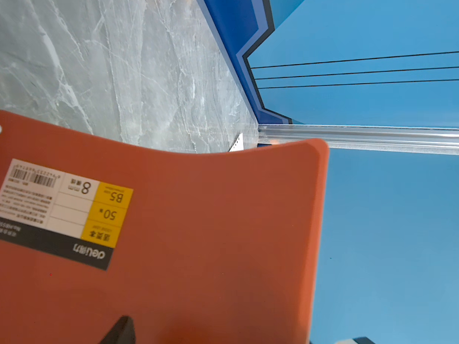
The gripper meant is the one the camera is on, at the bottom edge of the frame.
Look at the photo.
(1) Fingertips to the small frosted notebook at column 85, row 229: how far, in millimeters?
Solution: around 67 millimeters
